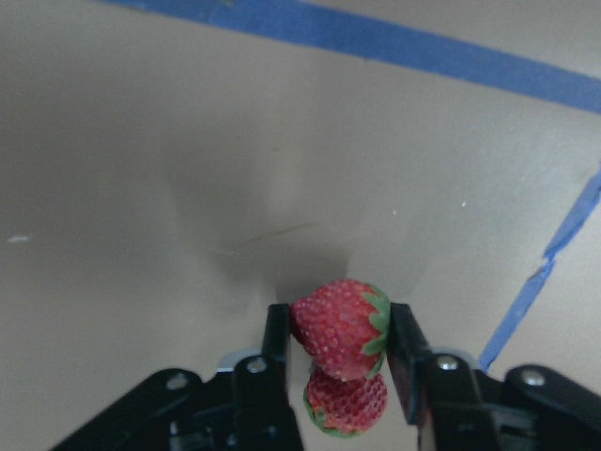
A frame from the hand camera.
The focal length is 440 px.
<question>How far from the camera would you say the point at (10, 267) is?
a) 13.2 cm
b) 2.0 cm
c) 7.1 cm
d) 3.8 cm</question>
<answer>a) 13.2 cm</answer>
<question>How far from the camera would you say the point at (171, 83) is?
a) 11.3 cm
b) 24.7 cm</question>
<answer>a) 11.3 cm</answer>
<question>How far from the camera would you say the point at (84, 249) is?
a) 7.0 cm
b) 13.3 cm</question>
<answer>b) 13.3 cm</answer>
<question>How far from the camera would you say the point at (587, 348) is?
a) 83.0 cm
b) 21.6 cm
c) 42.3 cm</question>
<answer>b) 21.6 cm</answer>
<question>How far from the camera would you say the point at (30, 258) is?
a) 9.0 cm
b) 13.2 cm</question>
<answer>b) 13.2 cm</answer>
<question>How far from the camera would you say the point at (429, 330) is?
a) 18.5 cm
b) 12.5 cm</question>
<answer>a) 18.5 cm</answer>
